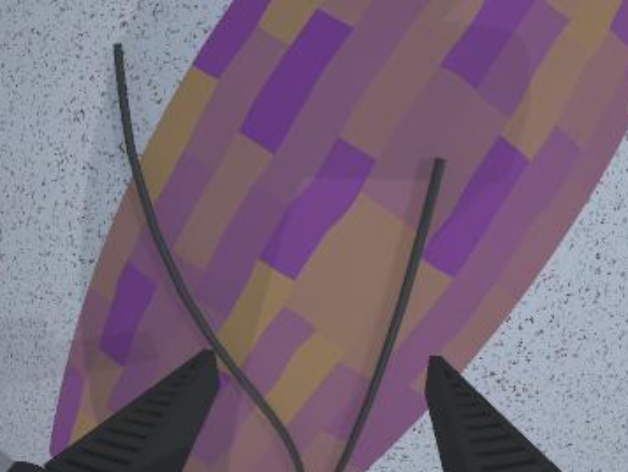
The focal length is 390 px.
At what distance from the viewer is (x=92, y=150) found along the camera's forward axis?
199 mm

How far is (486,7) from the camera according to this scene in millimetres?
159

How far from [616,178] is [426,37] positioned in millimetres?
133

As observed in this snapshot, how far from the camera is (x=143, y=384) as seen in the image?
0.23 m

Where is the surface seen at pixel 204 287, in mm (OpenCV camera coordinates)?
(-61, 29, 208)

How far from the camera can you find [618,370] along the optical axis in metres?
0.19

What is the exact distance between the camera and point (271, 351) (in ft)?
0.69

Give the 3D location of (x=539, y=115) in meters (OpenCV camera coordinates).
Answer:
(0.115, -0.062, 0.168)

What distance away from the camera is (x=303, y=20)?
0.564 ft

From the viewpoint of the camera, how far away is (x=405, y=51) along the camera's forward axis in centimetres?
17.0

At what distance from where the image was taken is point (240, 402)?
223 millimetres

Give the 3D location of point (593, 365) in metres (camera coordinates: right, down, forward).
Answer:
(0.179, 0.085, 0.193)

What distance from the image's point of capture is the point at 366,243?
0.19 m

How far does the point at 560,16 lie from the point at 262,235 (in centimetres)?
20.1
